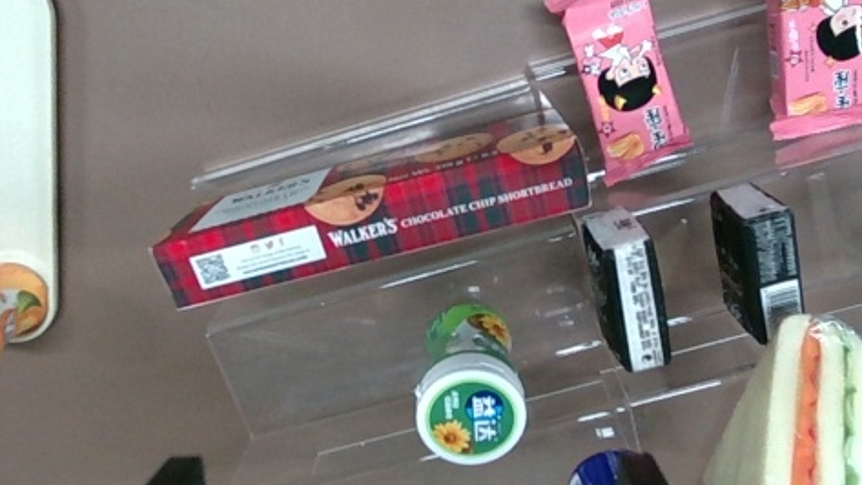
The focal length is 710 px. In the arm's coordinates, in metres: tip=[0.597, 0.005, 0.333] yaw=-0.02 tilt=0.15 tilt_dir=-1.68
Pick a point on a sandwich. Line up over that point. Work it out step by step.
Sandwich: pixel (791, 474)
Going straight down, the gripper lands at: (450, 201)
Offset right in the picture ~ 0.153 m
Offset up in the picture ~ -0.105 m
Picture right, in the arm's axes = (cos(yaw), sin(yaw)) = (cos(-0.02), sin(-0.02)) = (1.000, -0.020)
Picture up, in the arm's axes = (-sin(yaw), cos(yaw)) = (0.020, 1.000)
Move = offset right * picture right + offset up * picture up = 0.153 * (1.000, -0.020) + (-0.105) * (0.020, 1.000) = (0.151, -0.108) m
New position = tip + move = (0.597, 0.005) + (0.151, -0.108) = (0.748, -0.103) m
Length of the move = sqrt(0.151**2 + (-0.108)**2) = 0.186 m
Already lined up (within 0.02 m)? 0.186 >= 0.02, so no
